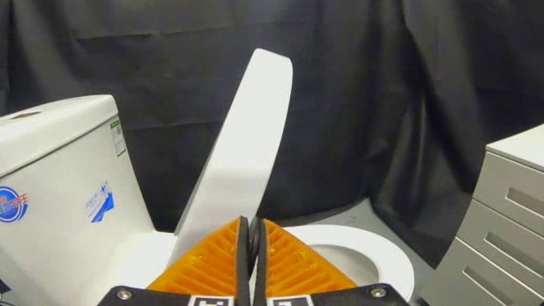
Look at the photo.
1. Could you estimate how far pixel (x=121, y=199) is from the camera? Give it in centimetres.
39.3 centimetres
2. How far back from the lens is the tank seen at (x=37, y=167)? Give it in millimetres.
214 millimetres
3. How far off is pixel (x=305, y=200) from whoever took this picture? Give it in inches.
48.2 inches
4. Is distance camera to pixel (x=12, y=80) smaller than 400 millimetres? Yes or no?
no
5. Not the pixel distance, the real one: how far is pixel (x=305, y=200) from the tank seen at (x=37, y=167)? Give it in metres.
1.094 metres
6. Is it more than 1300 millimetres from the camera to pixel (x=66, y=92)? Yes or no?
no
